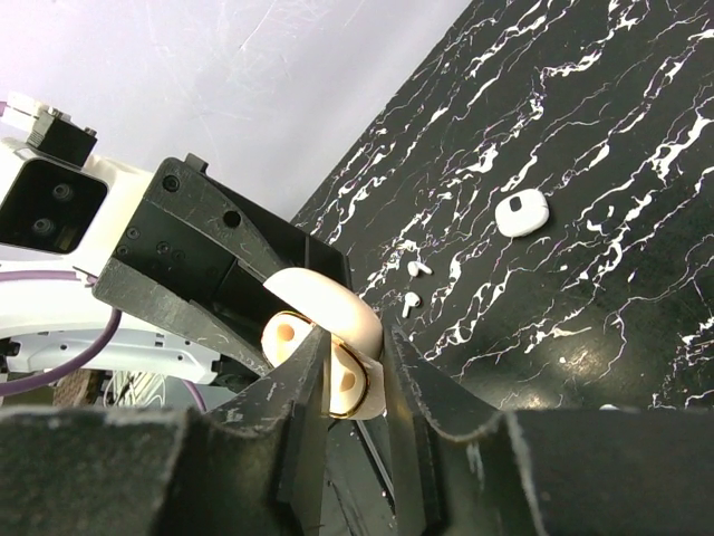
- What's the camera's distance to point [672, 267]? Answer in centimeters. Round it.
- 37 cm
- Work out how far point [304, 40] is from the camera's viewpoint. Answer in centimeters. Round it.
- 63 cm
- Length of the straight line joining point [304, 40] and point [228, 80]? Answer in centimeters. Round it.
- 12 cm
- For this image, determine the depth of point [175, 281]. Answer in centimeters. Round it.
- 21 cm
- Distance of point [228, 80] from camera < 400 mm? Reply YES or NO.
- NO
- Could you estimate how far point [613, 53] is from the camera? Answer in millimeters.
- 466 mm
